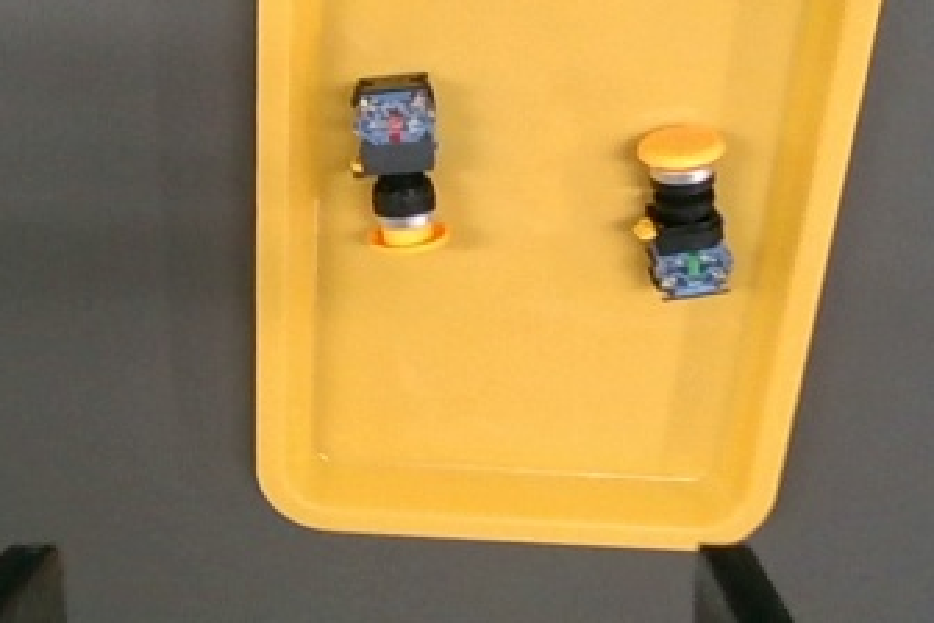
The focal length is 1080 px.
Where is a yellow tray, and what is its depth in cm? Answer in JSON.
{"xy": [535, 399], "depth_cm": 56.0}
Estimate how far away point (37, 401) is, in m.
0.565
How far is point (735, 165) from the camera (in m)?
0.512
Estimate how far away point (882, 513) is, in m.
0.585
